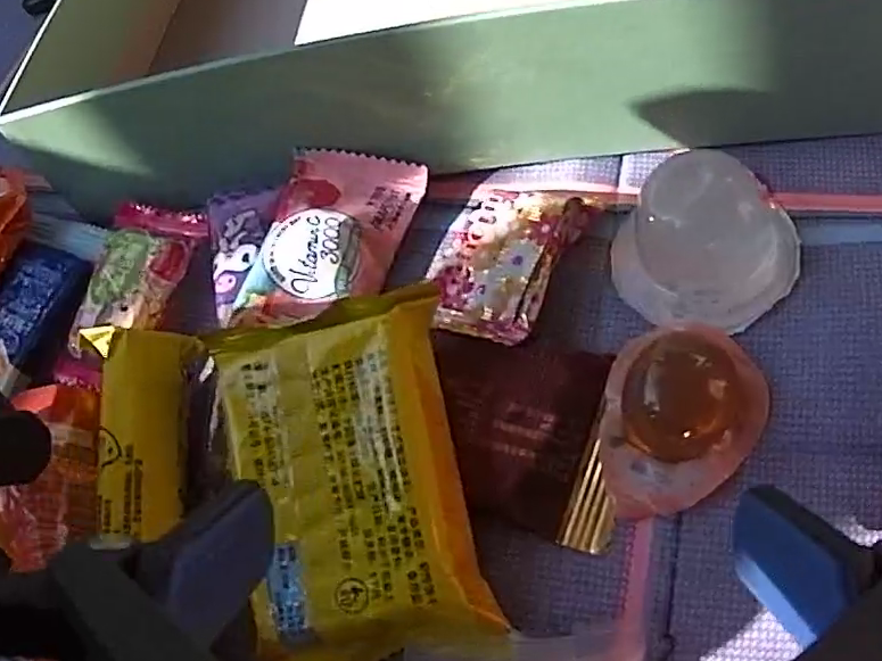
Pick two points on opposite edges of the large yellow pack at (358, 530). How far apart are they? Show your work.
Physical size ≈ 7.9 cm
Edge pixels: (312, 321), (386, 658)
Size in the image = √((386 - 312)² + (658 - 321)²) = 345 px
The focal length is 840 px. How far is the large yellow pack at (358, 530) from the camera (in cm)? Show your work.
Distance from the camera = focal length × physical size / size in the image = 840 × 7.9 / 345 = 19.2 cm
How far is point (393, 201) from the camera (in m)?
0.239
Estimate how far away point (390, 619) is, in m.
0.169
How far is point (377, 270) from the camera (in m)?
0.233
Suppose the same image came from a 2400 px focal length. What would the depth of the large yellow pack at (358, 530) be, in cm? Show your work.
Distance from the camera = focal length × physical size / size in the image = 2400 × 7.9 / 345 = 55.0 cm
